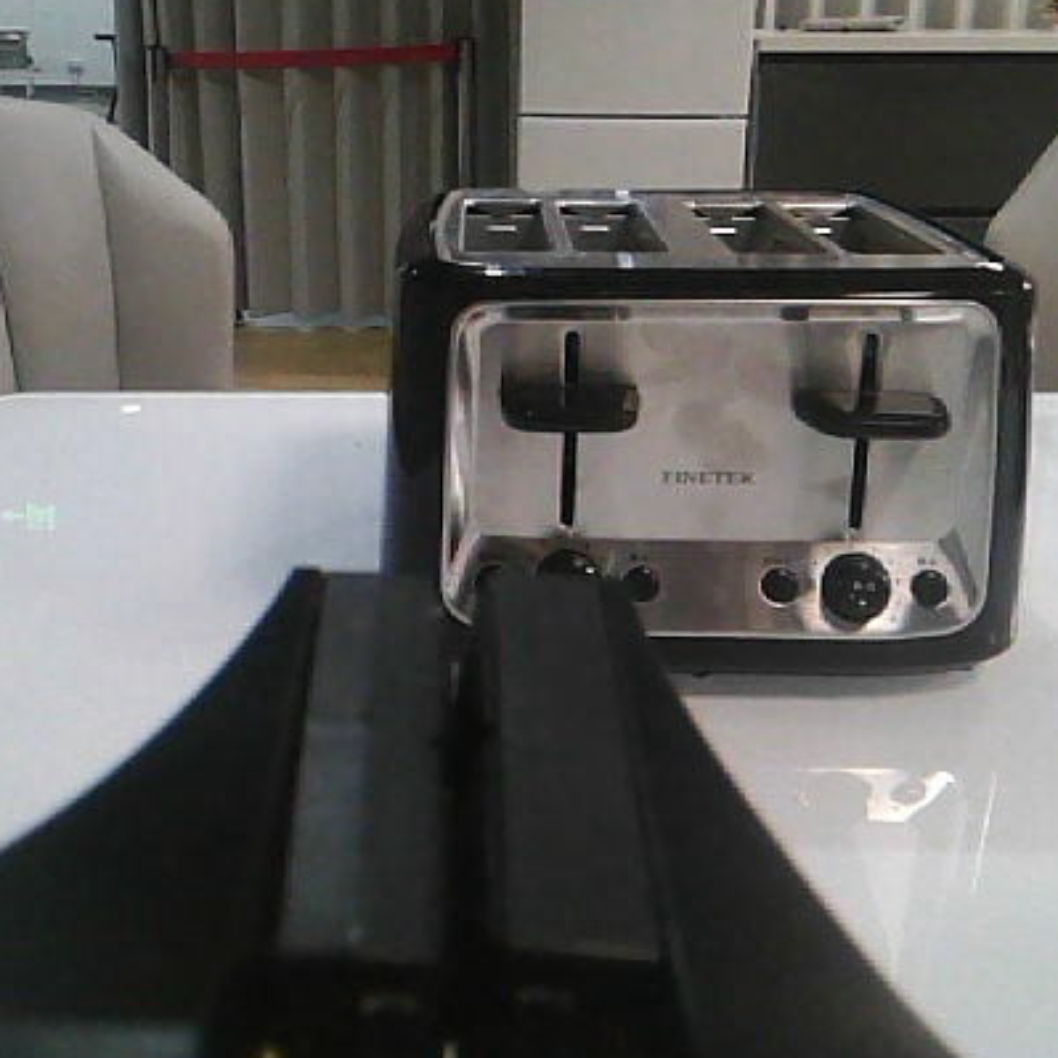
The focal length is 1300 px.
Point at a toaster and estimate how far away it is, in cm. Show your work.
Position in the image: (743, 407)
Edge pixels: (392, 417), (1025, 441)
Size in pixels = √((1025 - 392)² + (441 - 417)²) = 633 px
Real size ≈ 24.9 cm
Depth = focal length × real size / size in pixels = 1300 × 24.9 / 633 = 51.1 cm
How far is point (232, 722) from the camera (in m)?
0.092
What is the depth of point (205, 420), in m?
0.891
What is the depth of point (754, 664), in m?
0.530
